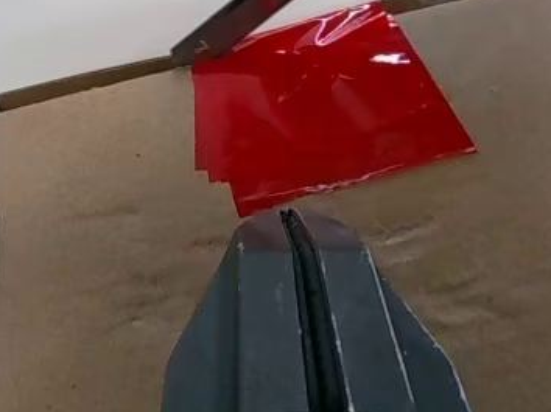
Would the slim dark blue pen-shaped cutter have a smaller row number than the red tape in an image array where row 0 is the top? no
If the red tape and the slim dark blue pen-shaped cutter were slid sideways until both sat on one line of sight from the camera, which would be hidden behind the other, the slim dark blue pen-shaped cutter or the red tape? the red tape
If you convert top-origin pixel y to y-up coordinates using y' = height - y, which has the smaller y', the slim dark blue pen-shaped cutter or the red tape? the slim dark blue pen-shaped cutter
